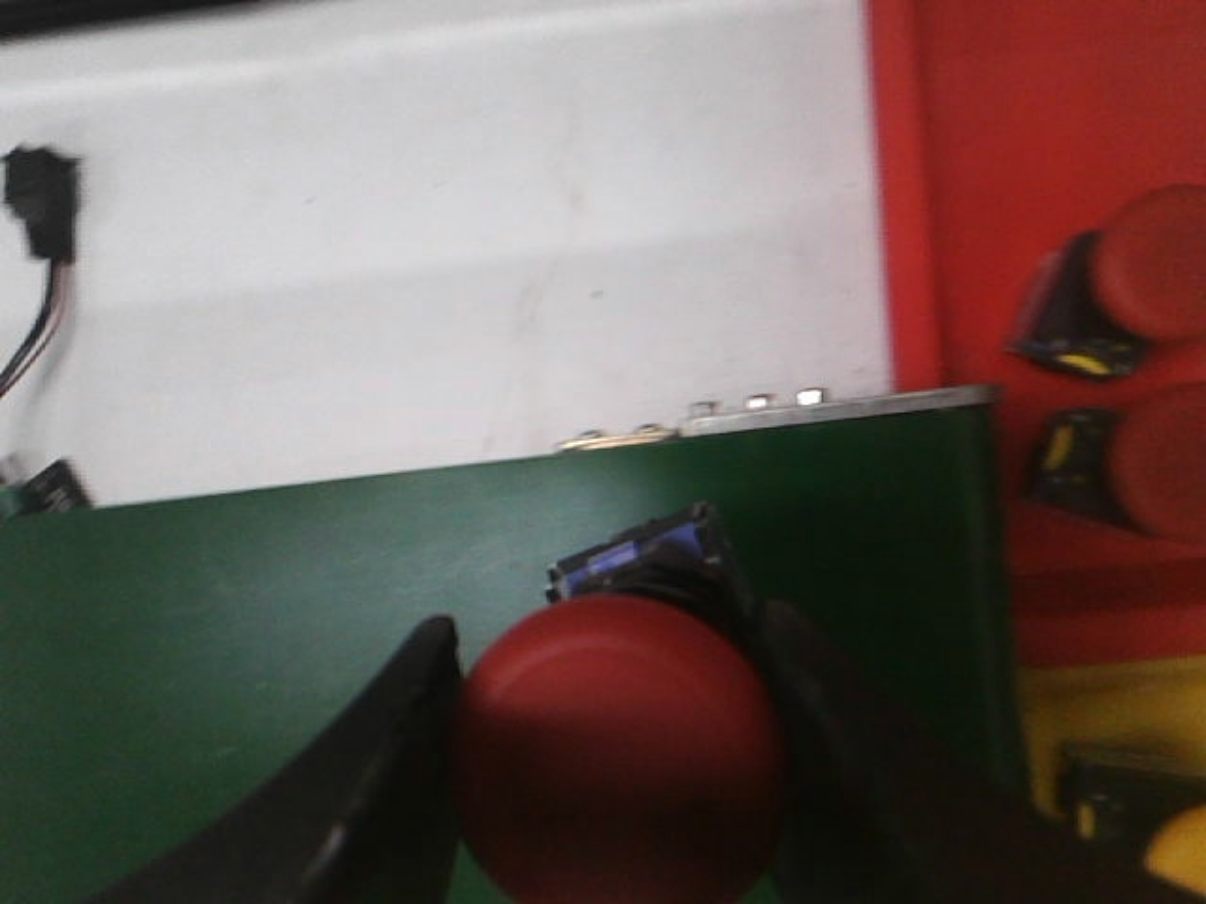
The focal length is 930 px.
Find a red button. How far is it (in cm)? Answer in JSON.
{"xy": [620, 763], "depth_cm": 8.8}
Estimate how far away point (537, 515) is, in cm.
24.1
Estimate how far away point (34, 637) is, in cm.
25.4
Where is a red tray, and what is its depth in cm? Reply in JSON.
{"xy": [1018, 189], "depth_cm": 30.1}
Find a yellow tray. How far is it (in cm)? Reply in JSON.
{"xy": [1112, 703], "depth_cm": 27.6}
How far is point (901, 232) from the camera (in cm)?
27.7
